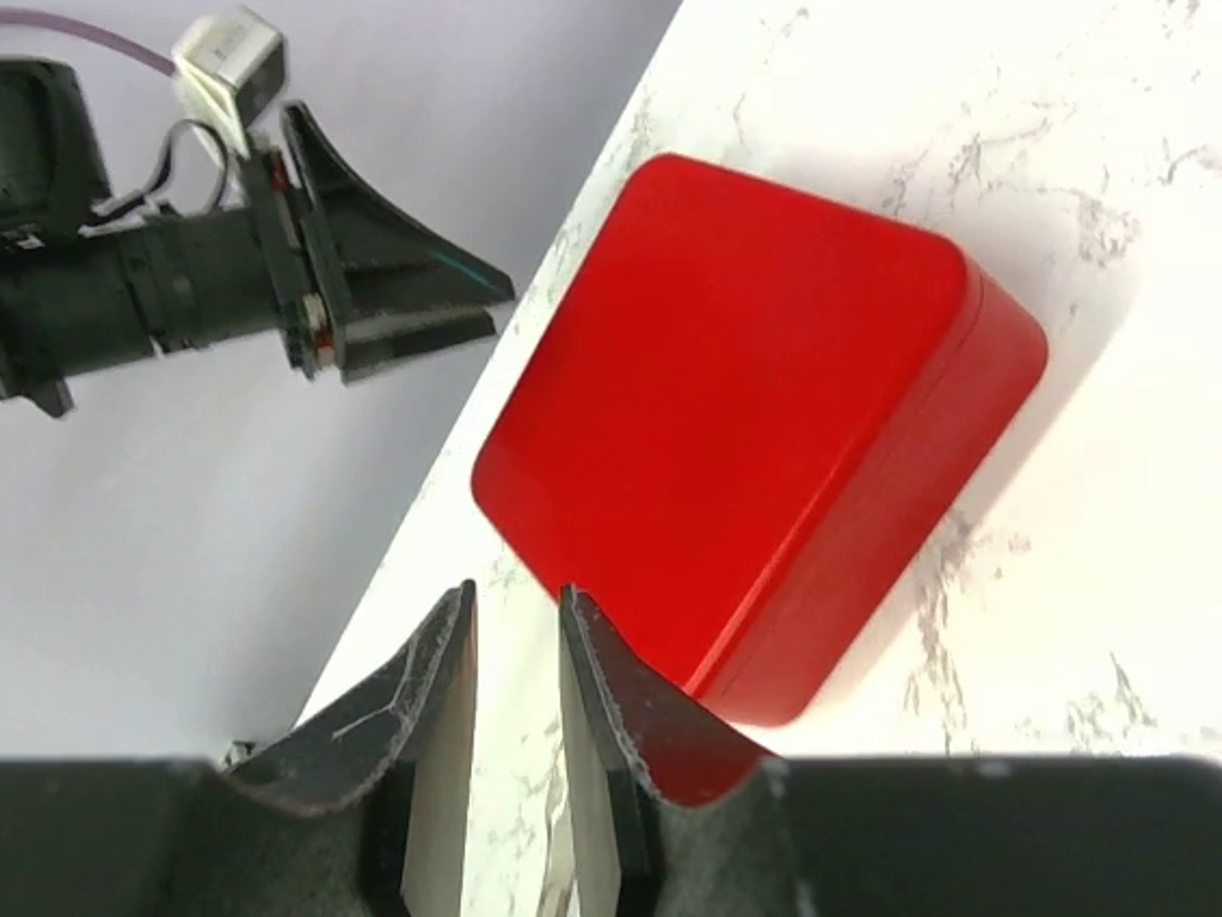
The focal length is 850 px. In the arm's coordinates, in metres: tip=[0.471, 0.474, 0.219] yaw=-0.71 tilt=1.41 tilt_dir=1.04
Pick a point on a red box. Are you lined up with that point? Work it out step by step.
Red box: at (773, 377)
Going straight down, the gripper lands at: (975, 743)
Error right in the picture ≈ -0.013 m
Error up in the picture ≈ 0.117 m
Picture right, in the arm's axes = (cos(yaw), sin(yaw)) = (cos(-0.71), sin(-0.71)) = (0.758, -0.652)
Picture up, in the arm's axes = (-sin(yaw), cos(yaw)) = (0.652, 0.758)
Move = error right × picture right + error up × picture up = -0.013 × (0.758, -0.652) + 0.117 × (0.652, 0.758) = (0.066, 0.097) m
New position = tip + move = (0.471, 0.474) + (0.066, 0.097) = (0.537, 0.571) m
Distance to move = √(0.066² + 0.097²) = 0.117 m
Lined up (within 0.02 m)? 0.117 ≥ 0.02, so no
